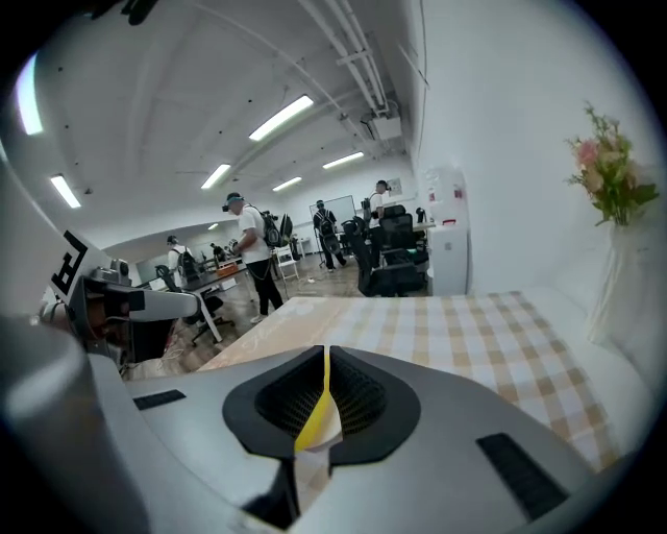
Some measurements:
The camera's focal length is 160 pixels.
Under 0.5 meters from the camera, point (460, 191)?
No.
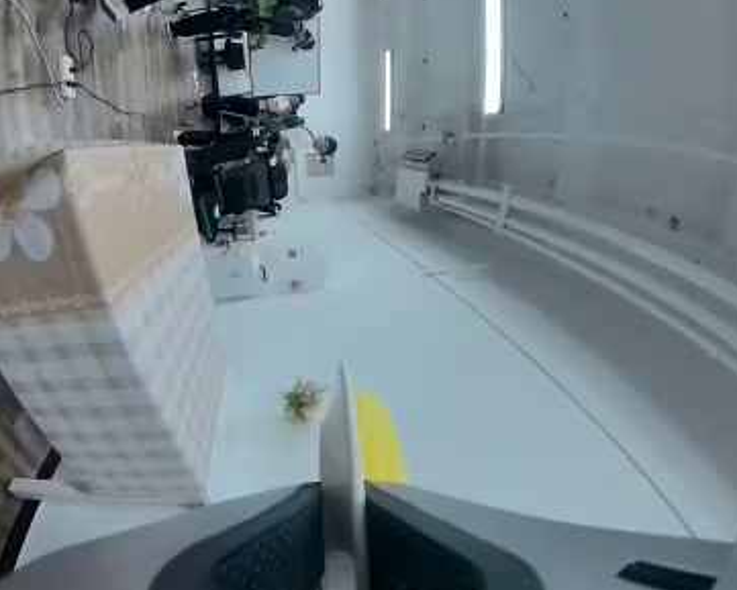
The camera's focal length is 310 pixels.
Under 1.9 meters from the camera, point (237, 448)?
Yes.
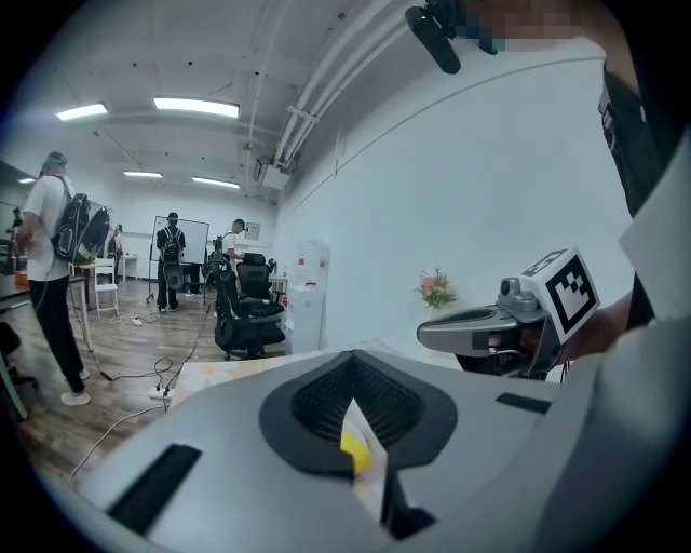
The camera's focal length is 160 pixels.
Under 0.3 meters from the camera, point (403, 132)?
No.
